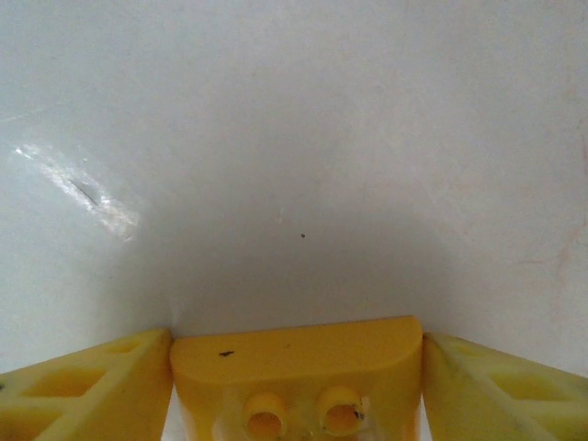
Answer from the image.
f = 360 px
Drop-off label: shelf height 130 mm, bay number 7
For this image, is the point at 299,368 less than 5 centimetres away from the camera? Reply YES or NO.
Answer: NO
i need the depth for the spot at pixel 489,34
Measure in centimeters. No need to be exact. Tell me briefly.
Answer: Looks like 8 centimetres.
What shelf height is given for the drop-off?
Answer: The drop-off shelf height is 130 mm.
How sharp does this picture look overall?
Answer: Somewhat soft and grainy
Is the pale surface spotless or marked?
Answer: Marked
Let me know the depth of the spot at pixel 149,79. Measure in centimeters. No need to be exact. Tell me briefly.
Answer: Approximately 8 centimetres.
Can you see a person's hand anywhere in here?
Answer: No, no hand is visible.
